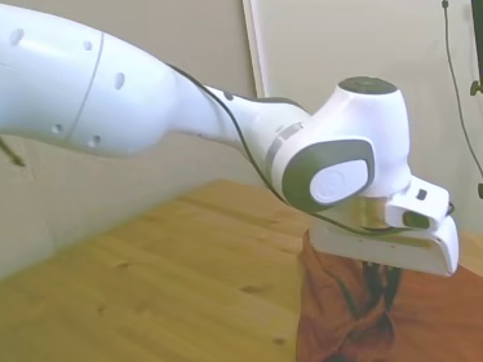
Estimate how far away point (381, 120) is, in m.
0.570
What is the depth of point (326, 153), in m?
0.541
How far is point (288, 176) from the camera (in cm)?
54.4
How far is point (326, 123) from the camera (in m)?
0.560
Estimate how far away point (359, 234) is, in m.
0.675
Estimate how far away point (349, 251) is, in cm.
69.4
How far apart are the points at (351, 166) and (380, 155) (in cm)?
4.7
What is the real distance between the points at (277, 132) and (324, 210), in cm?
15.7
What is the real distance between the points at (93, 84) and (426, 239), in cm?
42.8
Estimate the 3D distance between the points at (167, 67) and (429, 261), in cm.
39.9
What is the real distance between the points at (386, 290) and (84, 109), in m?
0.476
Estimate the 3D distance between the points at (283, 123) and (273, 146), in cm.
3.4
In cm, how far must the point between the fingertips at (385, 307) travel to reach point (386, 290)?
4.4
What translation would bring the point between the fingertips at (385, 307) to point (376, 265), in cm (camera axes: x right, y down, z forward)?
-1.9, -7.0, -4.0
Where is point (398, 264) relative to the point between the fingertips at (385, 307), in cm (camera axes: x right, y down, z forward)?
0.5, -7.9, -6.6
